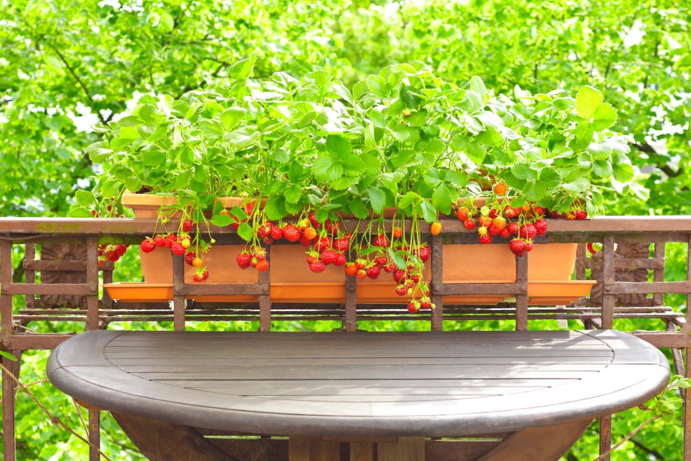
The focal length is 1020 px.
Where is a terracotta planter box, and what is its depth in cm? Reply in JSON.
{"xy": [367, 290], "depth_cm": 201.7}
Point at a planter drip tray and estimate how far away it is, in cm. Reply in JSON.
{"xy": [338, 294], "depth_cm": 202.0}
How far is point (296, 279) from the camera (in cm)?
200.4
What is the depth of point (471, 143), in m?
1.851
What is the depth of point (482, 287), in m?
1.999
